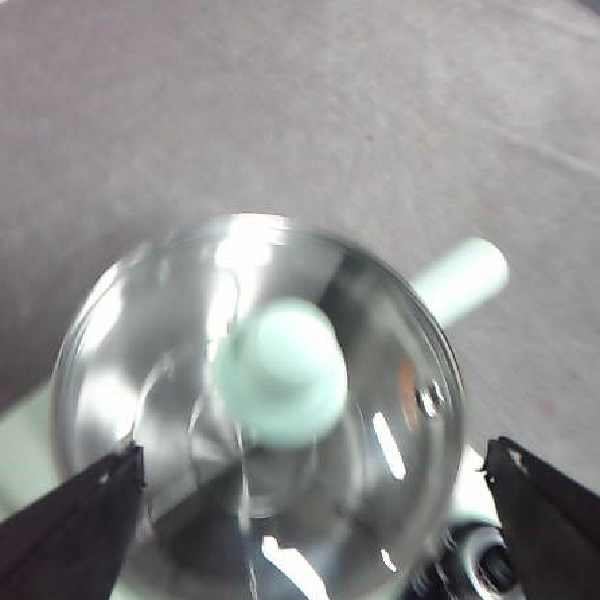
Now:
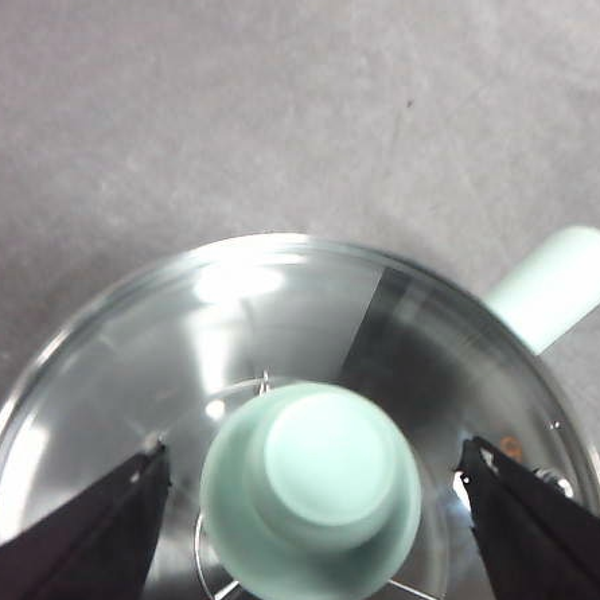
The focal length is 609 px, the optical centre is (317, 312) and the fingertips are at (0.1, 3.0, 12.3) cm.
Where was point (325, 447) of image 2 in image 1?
[292, 339]
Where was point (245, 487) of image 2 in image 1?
[241, 363]
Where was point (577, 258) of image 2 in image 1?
[474, 260]
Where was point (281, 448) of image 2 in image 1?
[266, 337]
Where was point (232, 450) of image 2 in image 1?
[232, 348]
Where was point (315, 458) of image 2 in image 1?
[285, 344]
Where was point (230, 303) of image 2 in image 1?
[226, 268]
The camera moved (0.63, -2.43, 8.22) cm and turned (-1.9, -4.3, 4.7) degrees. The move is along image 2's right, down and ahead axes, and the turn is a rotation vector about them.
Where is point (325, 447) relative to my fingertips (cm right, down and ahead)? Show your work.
Match in image 1: (292, 339)
Lens distortion: small
Without the rotation = (292, 339) rotated by (1.9, 4.3, -4.7) degrees = (339, 319)
Shift in y = 319 − 447 = -128 px
Pixels from centre = 319 − 312 = 7 px
Depth = (focal length × move down − pixels from centre × move ahead) / shift = (609 × (-2.43) − 7 × 8.22) / (-128) = (-1479.87 − 57.54) / (-128) = -1537.41 / (-128) = 12.0 cm
Right of the camera = (x − centre x) × depth / focal length = (325 − 317) × 12.0 / 609 = 0.2 cm
Down from the camera = (y − centre y) × depth / focal length = (447 − 312) × 12.0 / 609 = 2.7 cm
Offset = (right, down, depth) − fingertips = (0.2, 2.7, 12.0) − (0.1, 3.0, 12.3) = (0.1, -0.3, -0.3) cm
Would the fingertips close on that exact spot? yes
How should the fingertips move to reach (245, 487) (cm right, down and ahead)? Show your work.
Match in image 1: (241, 363)
Lens distortion: small
Without the rotation = (241, 363) rotated by (1.9, 4.3, -4.7) degrees = (291, 347)
Shift in y = 347 − 487 = -140 px
Pixels from centre = 347 − 312 = 35 px
Depth = (focal length × move down − pixels from centre × move ahead) / shift = (609 × (-2.43) − 35 × 8.22) / (-140) = (-1479.87 − 287.7) / (-140) = -1767.57 / (-140) = 12.6 cm
Right of the camera = (x − centre x) × depth / focal length = (245 − 317) × 12.6 / 609 = -1.5 cm
Down from the camera = (y − centre y) × depth / focal length = (487 − 312) × 12.6 / 609 = 3.6 cm
Offset = (right, down, depth) − fingertips = (-1.5, 3.6, 12.6) − (0.1, 3.0, 12.3) = (-1.6, 0.6, 0.3) cm
Would the fingertips close on that exact spot? yes
